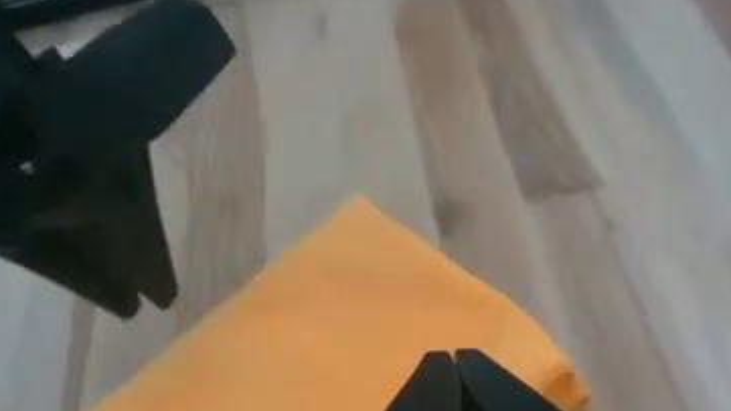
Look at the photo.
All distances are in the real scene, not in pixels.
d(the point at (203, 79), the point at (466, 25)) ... 27.4 cm.
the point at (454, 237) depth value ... 32.7 cm.
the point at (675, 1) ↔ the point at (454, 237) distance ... 22.7 cm.
